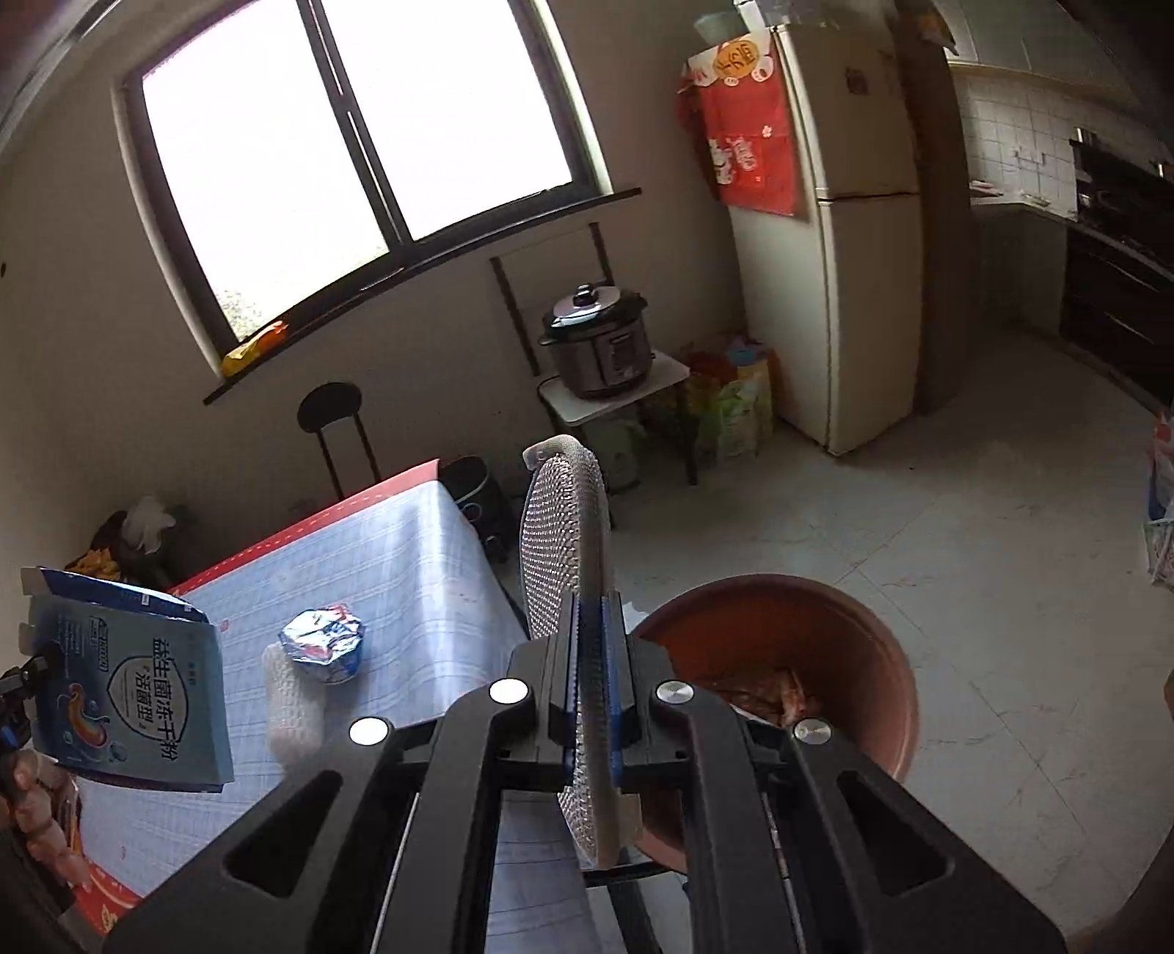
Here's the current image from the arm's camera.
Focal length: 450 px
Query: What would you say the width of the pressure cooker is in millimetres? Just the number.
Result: 276
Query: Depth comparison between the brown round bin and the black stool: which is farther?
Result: black stool
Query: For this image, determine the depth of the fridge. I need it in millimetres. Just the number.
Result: 921
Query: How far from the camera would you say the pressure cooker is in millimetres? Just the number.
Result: 1114
